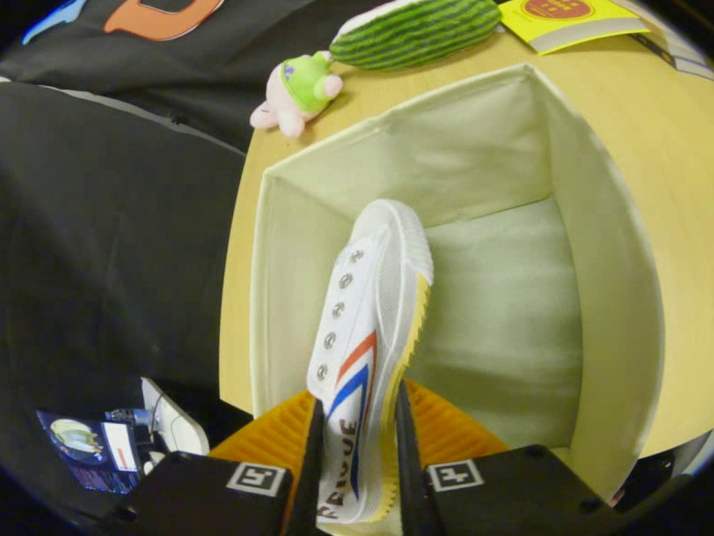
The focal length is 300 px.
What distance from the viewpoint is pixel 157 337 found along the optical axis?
0.821 meters

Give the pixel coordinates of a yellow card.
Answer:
(567,17)

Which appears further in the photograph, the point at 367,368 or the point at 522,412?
the point at 522,412

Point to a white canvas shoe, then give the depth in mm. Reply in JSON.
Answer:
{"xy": [366, 329], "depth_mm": 126}

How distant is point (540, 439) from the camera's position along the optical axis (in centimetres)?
20.0

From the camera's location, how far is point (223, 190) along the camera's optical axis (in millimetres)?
911

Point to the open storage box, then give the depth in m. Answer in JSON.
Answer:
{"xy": [604, 302], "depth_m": 0.134}

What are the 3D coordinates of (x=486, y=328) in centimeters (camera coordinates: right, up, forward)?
(12.6, -6.6, 26.9)

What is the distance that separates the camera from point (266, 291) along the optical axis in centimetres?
17.5

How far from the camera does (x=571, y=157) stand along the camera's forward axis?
0.422ft

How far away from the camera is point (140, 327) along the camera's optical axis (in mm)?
777

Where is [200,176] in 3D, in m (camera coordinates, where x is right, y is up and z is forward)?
(-0.508, 0.344, 0.845)

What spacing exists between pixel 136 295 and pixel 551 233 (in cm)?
102.9

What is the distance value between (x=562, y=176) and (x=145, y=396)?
1243mm

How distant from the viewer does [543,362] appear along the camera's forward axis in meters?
0.225

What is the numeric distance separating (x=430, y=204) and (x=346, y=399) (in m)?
0.213

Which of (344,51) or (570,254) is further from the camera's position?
(344,51)

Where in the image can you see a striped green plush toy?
(416, 29)

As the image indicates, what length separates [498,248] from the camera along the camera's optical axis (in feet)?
0.903

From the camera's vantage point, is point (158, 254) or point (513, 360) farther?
point (158, 254)

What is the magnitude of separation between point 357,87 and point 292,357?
0.563 meters
